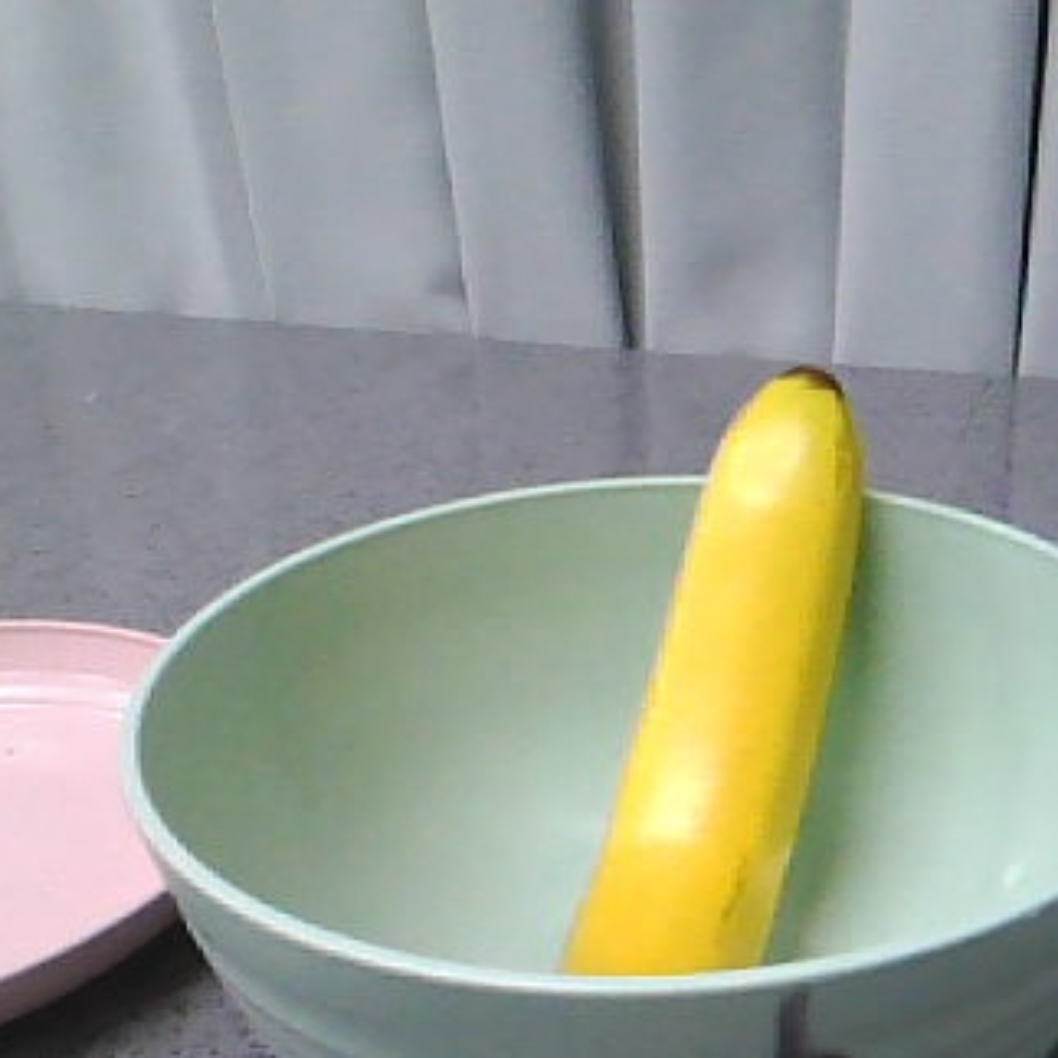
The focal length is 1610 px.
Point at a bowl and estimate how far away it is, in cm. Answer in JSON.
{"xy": [371, 755], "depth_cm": 36.9}
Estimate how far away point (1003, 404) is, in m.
0.754
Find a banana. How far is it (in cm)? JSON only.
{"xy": [715, 784], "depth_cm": 33.0}
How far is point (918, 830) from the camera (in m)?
0.386
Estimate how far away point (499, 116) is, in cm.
78.6
